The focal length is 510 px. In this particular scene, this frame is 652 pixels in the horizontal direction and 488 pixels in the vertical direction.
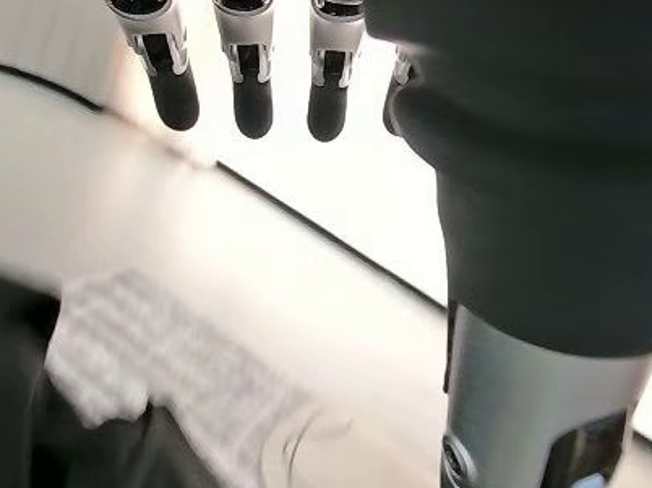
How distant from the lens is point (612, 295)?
2.23 inches

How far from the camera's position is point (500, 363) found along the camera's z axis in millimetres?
66

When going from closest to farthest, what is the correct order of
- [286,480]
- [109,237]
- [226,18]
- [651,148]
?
[651,148], [226,18], [286,480], [109,237]

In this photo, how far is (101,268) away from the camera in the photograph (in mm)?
1074

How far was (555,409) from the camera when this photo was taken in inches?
2.60

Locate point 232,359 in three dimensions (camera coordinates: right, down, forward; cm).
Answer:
(-19.3, 23.4, 101.5)

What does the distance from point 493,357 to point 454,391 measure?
0.45 inches

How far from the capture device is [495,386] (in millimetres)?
68

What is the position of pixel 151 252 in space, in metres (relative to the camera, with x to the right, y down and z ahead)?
(-0.445, 0.020, 1.239)

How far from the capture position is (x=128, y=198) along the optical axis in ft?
4.75

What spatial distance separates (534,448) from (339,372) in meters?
1.12

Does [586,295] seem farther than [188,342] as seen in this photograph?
No

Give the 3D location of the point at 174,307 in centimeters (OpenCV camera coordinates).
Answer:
(-33.5, 13.9, 107.9)

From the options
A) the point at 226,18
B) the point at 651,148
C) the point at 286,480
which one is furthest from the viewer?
the point at 286,480

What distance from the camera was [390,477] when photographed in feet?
3.08

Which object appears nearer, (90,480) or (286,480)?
(90,480)

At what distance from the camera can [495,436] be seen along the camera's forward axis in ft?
0.23

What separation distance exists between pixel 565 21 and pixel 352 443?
1008 mm

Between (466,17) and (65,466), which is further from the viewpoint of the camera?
(65,466)

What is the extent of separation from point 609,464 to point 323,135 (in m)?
0.11

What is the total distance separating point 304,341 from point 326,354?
6.2cm

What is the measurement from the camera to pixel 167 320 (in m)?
1.03
